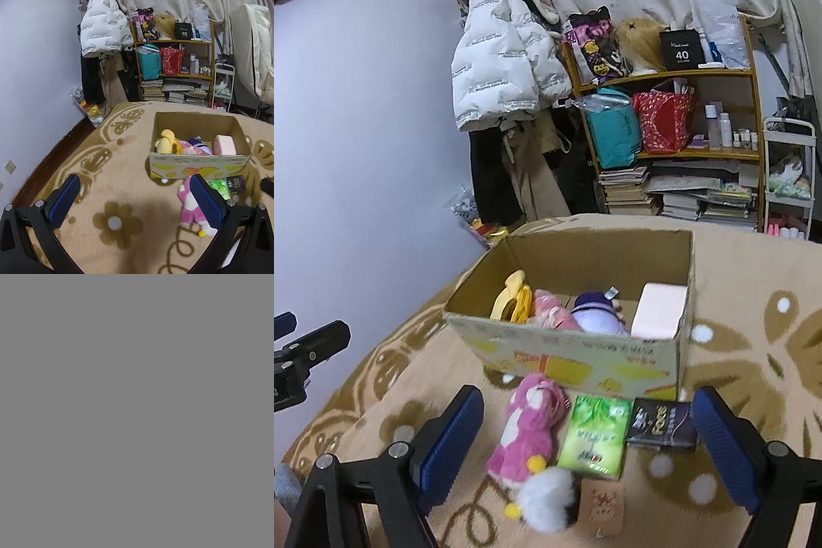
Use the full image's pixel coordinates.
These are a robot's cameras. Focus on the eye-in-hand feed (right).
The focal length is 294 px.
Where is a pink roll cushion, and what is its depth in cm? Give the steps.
Location: (658, 309)
Opposite edges: (637, 306), (682, 315)
Apparent size = sqrt((682 - 637)**2 + (315 - 306)**2) = 46 px
Real size ~ 4.6 cm
Distance from the camera = focal length * real size / apparent size = 294 * 4.6 / 46 = 29.4 cm
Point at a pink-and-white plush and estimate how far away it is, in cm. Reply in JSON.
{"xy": [530, 434], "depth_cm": 24.3}
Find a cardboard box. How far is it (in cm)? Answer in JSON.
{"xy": [571, 360], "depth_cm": 26.0}
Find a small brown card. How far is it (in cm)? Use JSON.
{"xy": [601, 510], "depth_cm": 20.4}
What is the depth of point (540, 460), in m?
0.223
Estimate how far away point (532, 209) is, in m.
1.250
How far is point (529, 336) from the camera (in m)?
0.249
